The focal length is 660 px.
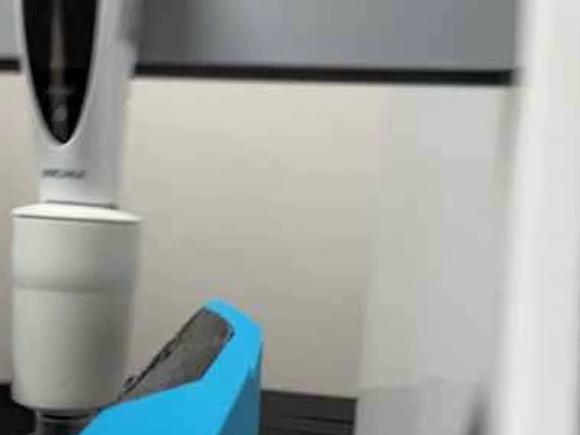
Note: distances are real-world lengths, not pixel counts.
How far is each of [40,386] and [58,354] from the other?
11 millimetres

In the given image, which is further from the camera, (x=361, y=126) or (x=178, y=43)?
(x=361, y=126)

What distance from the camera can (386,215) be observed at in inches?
18.09

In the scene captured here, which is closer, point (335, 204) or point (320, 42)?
point (320, 42)

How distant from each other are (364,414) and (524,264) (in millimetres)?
341

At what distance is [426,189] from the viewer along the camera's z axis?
0.381 meters

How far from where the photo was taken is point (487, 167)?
0.985 ft

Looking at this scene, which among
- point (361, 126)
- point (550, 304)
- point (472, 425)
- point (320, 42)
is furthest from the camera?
point (361, 126)

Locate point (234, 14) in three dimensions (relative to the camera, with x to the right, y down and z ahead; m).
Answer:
(-0.017, -0.063, 0.212)

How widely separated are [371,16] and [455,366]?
0.188 m

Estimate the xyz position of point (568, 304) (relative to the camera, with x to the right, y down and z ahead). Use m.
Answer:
(0.074, 0.023, 0.180)

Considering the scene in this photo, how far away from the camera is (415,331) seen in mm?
385

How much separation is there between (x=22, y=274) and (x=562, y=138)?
15.4 cm

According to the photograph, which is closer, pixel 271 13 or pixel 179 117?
pixel 271 13

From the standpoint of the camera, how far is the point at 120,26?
20.3cm

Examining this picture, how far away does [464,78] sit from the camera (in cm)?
20.7

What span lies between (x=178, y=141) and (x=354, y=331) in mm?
341

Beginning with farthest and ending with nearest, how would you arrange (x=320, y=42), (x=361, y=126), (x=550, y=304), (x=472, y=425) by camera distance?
(x=361, y=126) → (x=472, y=425) → (x=320, y=42) → (x=550, y=304)

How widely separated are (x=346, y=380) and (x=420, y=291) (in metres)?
0.533

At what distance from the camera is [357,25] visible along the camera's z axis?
206mm

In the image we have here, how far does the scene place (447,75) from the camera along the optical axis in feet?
0.673

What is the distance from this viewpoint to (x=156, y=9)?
8.48 inches

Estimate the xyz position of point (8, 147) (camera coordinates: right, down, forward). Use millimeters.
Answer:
(-393, -97, 931)
